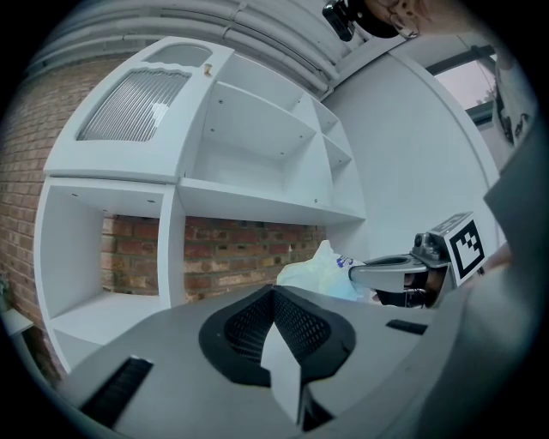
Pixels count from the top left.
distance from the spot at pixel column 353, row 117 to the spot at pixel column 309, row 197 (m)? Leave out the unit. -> 1.066
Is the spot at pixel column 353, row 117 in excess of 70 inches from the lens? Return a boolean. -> False
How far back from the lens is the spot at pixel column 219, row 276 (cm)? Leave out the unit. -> 44.2
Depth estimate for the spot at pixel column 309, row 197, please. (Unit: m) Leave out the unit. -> 0.450
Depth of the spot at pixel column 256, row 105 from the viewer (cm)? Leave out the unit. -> 31.4
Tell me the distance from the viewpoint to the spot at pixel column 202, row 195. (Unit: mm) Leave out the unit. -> 215
